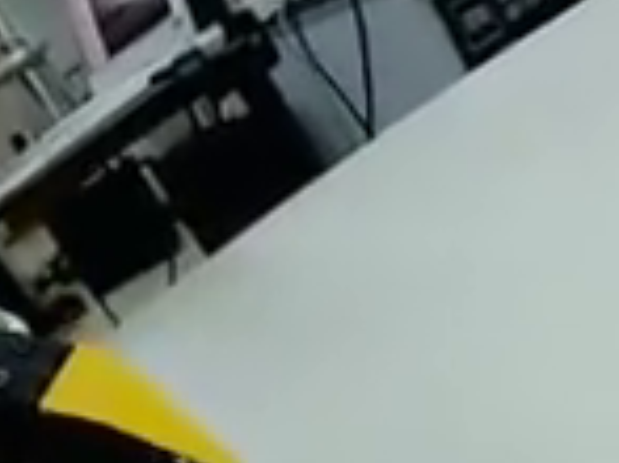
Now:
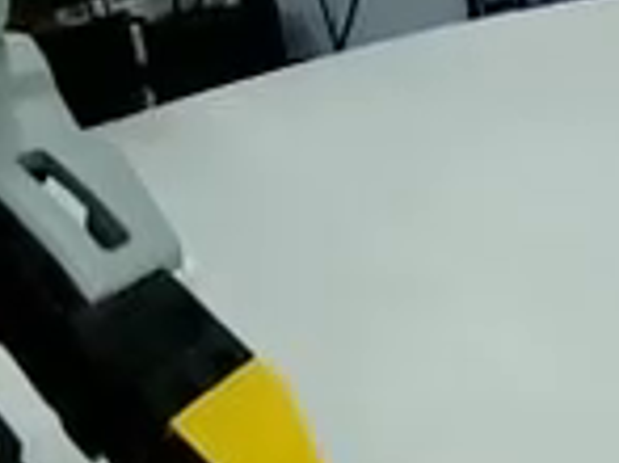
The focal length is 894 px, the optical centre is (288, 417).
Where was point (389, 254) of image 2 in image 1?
[510, 336]
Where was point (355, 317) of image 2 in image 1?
[505, 414]
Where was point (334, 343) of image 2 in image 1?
[496, 448]
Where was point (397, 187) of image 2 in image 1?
[487, 261]
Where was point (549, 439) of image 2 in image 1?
out of view
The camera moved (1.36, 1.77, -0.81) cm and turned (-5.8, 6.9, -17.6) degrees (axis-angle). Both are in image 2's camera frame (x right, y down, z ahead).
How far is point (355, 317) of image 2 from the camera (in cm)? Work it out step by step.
Match in image 1: (505, 414)
Lens distortion: small
Corrected for the turn = (505, 414) rotated by (5.8, -6.9, 17.6) degrees = (400, 374)
Parallax in y = 374 - 317 = 57 px
Pixels from centre = 374 - 417 = -43 px
Depth = (focal length * move down - pixels from centre * move ahead) / parallax = (894 * 1.77 - (-43) * (-0.81)) / 57 = (1582.38 - 34.83) / 57 = 1547.55 / 57 = 27.1 cm
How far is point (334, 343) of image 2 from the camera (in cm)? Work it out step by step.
Match in image 1: (496, 448)
Lens distortion: small
Corrected for the turn = (496, 448) rotated by (5.8, -6.9, 17.6) degrees = (381, 403)
Parallax in y = 403 - 343 = 60 px
Pixels from centre = 403 - 417 = -14 px
Depth = (focal length * move down - pixels from centre * move ahead) / parallax = (894 * 1.77 - (-14) * (-0.81)) / 60 = (1582.38 - 11.34) / 60 = 1571.04 / 60 = 26.2 cm
